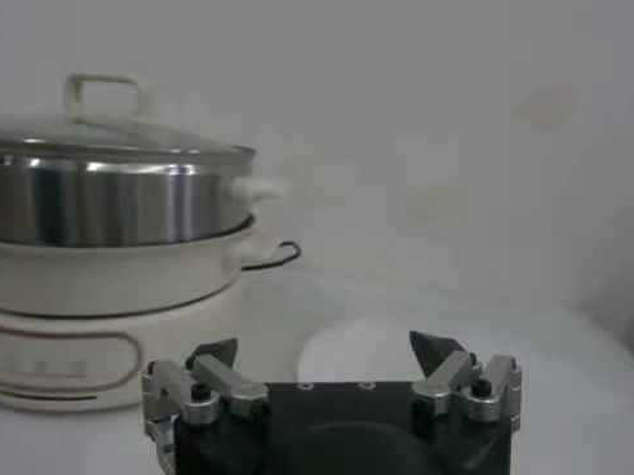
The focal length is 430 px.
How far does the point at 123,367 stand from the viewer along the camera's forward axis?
34.1 centimetres

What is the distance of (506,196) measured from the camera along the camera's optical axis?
0.715 m

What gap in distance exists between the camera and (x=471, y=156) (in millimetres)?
712

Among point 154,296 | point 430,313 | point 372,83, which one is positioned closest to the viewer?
point 154,296

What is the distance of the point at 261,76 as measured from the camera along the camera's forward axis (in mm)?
741

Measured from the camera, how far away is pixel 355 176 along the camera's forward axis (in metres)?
0.750

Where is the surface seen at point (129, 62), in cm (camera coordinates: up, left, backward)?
(31.6, 34.0, -76.3)

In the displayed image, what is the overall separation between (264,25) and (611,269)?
71.0 centimetres

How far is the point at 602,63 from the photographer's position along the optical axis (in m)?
0.653

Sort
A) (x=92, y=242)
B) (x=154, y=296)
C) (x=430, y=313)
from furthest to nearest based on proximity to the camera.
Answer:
(x=430, y=313) > (x=154, y=296) > (x=92, y=242)

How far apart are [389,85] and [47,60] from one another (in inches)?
24.89

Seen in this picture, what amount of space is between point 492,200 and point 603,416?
383mm

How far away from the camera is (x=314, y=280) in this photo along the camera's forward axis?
2.393 feet

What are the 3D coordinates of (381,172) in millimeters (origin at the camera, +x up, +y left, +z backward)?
(112, -111, -742)

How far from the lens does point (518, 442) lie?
370mm

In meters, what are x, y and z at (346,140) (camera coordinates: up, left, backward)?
(0.168, -0.051, -0.742)

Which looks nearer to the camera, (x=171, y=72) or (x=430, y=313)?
(x=430, y=313)

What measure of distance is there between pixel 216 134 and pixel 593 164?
63.0 cm

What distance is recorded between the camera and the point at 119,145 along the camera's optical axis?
31.6 centimetres

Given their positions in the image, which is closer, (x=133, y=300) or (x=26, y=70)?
(x=133, y=300)

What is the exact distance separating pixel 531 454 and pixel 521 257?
437mm

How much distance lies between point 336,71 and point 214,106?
0.732ft
